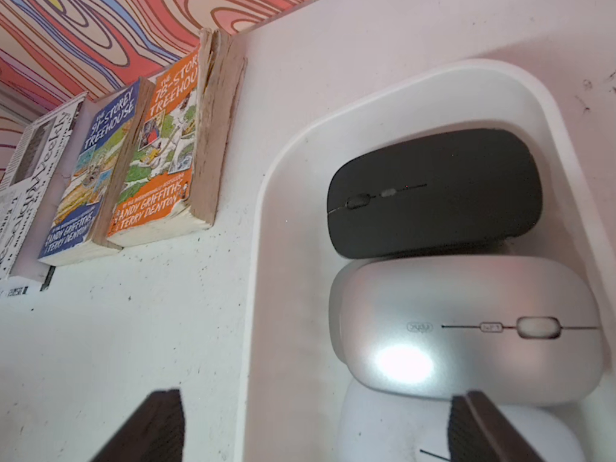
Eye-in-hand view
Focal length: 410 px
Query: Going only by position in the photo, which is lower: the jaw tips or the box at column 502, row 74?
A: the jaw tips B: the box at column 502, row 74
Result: A
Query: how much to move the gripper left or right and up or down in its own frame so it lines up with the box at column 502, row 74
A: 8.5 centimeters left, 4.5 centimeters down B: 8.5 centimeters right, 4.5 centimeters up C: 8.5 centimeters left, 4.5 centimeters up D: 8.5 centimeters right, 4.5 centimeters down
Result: B
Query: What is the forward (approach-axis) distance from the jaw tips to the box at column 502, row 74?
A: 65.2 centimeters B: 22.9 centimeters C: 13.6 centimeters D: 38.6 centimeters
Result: C
